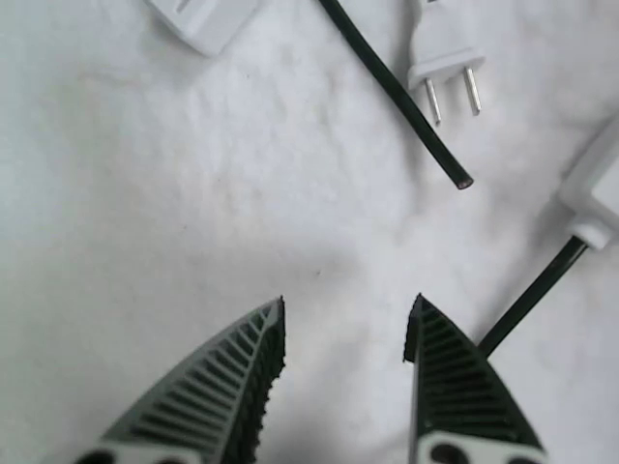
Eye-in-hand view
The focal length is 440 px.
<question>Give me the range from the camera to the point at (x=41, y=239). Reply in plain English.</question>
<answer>About 18.1 cm.</answer>
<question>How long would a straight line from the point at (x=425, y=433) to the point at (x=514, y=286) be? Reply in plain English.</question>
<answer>approx 7.9 cm</answer>
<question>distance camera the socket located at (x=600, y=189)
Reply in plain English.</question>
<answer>About 13.3 cm.</answer>
